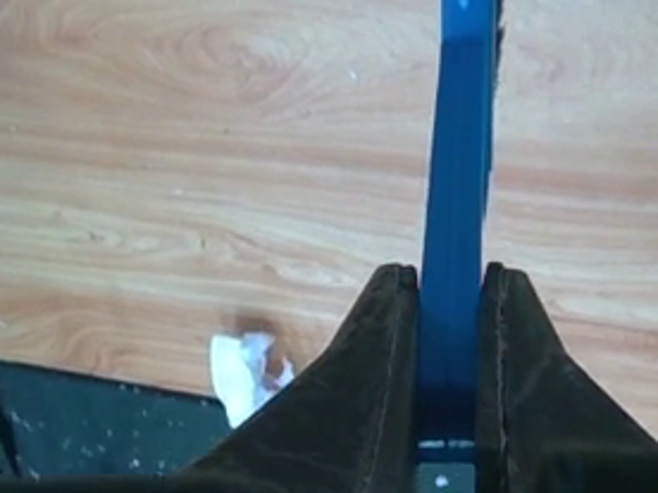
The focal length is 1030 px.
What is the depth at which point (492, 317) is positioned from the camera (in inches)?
4.58

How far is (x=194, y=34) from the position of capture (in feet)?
1.220

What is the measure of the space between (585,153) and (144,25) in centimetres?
16.8

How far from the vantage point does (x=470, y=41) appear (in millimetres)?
135

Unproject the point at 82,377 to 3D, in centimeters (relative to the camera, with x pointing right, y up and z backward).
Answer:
(-11.6, -6.2, -51.2)

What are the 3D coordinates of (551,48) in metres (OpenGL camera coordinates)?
(0.070, 0.062, -0.311)

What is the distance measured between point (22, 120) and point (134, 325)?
0.338ft

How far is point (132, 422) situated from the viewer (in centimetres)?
50.9

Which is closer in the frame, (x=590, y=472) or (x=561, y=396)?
(x=590, y=472)

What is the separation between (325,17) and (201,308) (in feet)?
0.514

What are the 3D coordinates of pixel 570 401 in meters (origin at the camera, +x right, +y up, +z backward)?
(0.022, -0.014, -0.091)

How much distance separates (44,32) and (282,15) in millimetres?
109

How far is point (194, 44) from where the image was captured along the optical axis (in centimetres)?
37.4

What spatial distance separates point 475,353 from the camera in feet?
0.361

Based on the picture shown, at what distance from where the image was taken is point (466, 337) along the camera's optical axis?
0.374 feet

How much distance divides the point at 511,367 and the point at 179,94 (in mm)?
307

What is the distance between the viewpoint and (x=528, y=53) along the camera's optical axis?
1.037ft

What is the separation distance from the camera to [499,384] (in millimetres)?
96
